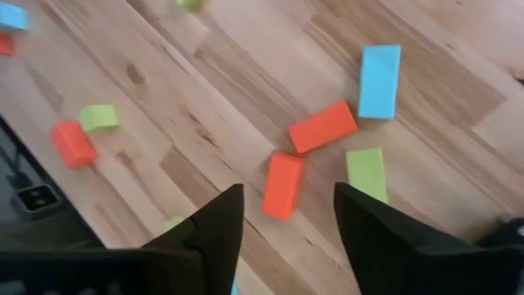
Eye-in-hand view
Operator: If you index the photo as a matrix with rows counted from the top, does the light blue block located at x=381, y=60 sit in a later row than the red-orange bar located at x=330, y=124?
Robot: no
Operator: Would cropping away the right half of this picture keep the light blue block located at x=381, y=60 in view?
Robot: no
Operator: If the arm reached for the image centre instead of the light blue block located at x=381, y=60, which way would it need to shift to reach the light blue block located at x=381, y=60, left or right?
Robot: right
